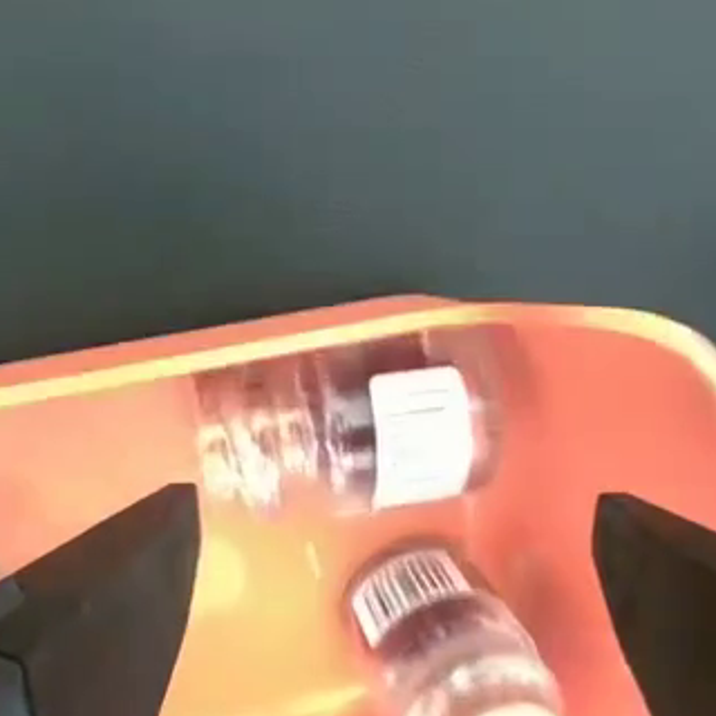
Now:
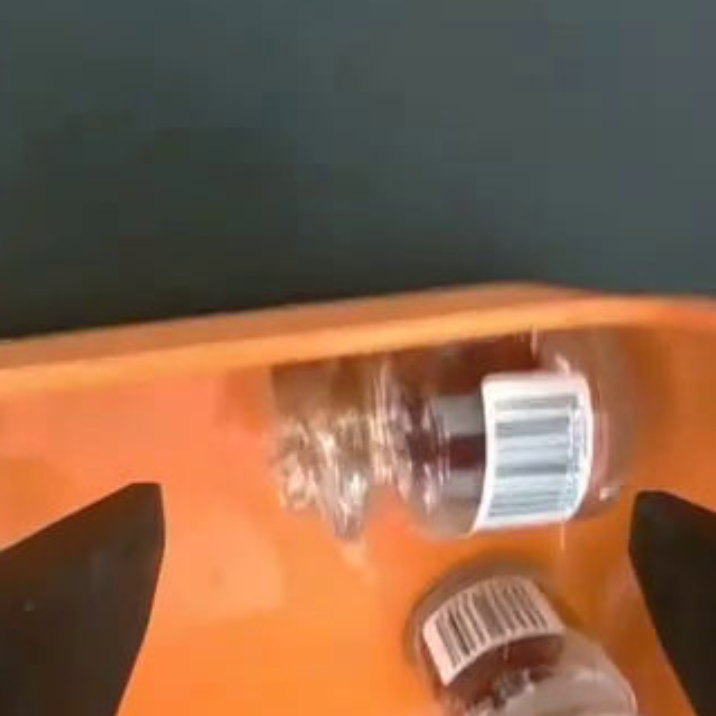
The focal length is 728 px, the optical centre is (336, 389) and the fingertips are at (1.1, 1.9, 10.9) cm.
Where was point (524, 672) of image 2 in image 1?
[438, 628]
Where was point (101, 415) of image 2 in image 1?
[51, 427]
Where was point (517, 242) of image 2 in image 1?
[410, 258]
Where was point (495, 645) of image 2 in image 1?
[413, 608]
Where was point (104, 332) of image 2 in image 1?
[50, 355]
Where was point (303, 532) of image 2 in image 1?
[234, 518]
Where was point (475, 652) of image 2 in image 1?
[395, 614]
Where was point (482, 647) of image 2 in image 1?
[401, 610]
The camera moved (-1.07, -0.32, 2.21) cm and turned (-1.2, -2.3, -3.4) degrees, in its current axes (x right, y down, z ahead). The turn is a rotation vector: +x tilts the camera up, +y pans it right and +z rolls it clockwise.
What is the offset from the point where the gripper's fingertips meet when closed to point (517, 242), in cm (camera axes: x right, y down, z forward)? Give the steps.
Same point in image 1: (410, 258)
Lens distortion: small
Without the rotation = (410, 258) rotated by (1.2, 2.3, 3.4) degrees = (448, 247)
Shift in x = 448 - 517 = -69 px
Pixels from centre = 448 - 336 = 112 px
Depth = (focal length · move right - pixels from centre · move ahead) / shift = (728 · (-1.07) - 112 · 2.21) / (-69) = (-778.96 - 247.52) / (-69) = -1026.48 / (-69) = 14.9 cm
Right of the camera = (x - centre x) · depth / focal length = (517 - 336) · 14.9 / 728 = 3.7 cm
Down from the camera = (y - centre y) · depth / focal length = (242 - 389) · 14.9 / 728 = -3.0 cm
From the fingertips = (right, down, depth) - fingertips = (3.7, -3.0, 14.9) - (1.1, 1.9, 10.9) = (2.6, -4.9, 4.0) cm
Would the fingertips close on that exact spot? no
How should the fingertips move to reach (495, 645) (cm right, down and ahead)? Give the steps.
Same point in image 1: (413, 608)
Lens distortion: small
Without the rotation = (413, 608) rotated by (1.2, 2.3, 3.4) degrees = (429, 597)
Shift in x = 429 - 495 = -66 px
Pixels from centre = 429 - 336 = 93 px
Depth = (focal length · move right - pixels from centre · move ahead) / shift = (728 · (-1.07) - 93 · 2.21) / (-66) = (-778.96 - 205.53) / (-66) = -984.49 / (-66) = 14.9 cm
Right of the camera = (x - centre x) · depth / focal length = (495 - 336) · 14.9 / 728 = 3.3 cm
Down from the camera = (y - centre y) · depth / focal length = (645 - 389) · 14.9 / 728 = 5.2 cm
From the fingertips = (right, down, depth) - fingertips = (3.3, 5.2, 14.9) - (1.1, 1.9, 10.9) = (2.2, 3.3, 4.0) cm
Would the fingertips close on that exact spot? no
